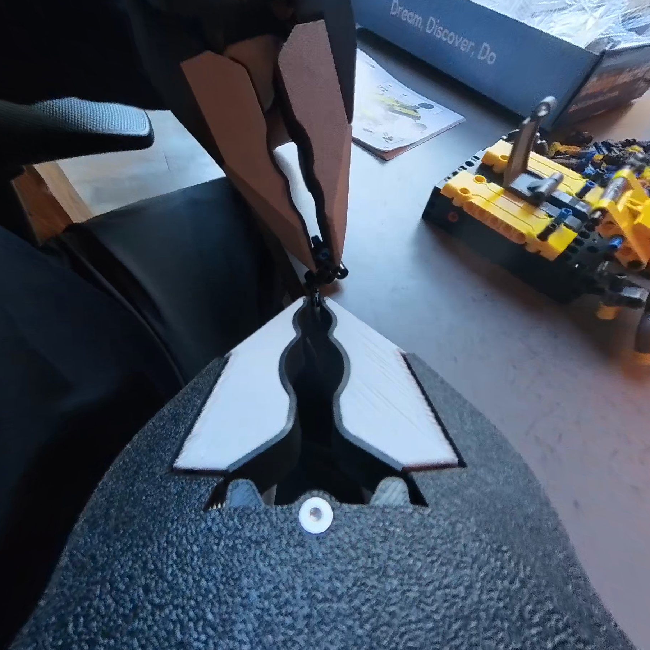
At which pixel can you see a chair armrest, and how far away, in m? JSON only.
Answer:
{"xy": [85, 119], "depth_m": 0.259}

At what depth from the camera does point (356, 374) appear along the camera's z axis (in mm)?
88

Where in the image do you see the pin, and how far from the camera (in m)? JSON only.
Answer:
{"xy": [323, 253], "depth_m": 0.150}

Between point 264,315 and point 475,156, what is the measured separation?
201 millimetres

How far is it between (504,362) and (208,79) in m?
0.189

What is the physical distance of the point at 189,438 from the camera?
6.8 cm

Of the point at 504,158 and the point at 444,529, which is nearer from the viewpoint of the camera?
the point at 444,529

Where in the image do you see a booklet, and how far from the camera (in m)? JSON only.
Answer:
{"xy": [396, 108], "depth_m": 0.290}

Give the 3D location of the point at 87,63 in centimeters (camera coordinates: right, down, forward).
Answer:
(-18.1, -19.7, 22.0)

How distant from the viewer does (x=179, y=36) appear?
0.118 metres

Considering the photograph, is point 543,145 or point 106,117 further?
point 106,117

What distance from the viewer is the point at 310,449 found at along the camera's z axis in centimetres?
12.5

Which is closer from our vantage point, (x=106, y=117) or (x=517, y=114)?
(x=106, y=117)

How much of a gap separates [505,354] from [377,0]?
17.40 inches

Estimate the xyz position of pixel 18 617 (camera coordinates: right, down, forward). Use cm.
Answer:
(-9.0, 8.6, 8.1)

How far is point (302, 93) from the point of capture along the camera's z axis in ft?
0.424

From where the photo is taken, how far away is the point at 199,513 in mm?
54

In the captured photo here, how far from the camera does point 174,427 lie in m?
0.070

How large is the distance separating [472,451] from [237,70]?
164 millimetres

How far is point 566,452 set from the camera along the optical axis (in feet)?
0.424

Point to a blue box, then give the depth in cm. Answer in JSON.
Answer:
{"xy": [496, 41], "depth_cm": 28.1}
